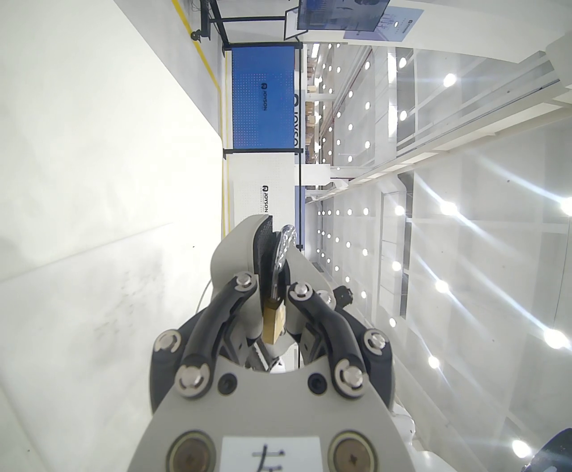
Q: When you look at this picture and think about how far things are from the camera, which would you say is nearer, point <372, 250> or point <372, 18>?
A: Point <372, 18>.
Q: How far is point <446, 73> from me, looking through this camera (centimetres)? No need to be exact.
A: 428 cm.
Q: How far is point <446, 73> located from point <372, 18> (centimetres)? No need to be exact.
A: 392 cm.
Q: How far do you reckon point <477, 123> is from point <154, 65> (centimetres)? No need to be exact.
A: 595 cm.
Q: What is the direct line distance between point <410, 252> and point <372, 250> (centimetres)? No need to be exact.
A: 148 cm.
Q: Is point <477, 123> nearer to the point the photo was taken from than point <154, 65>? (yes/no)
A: No.
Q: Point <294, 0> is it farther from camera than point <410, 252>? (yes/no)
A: No.
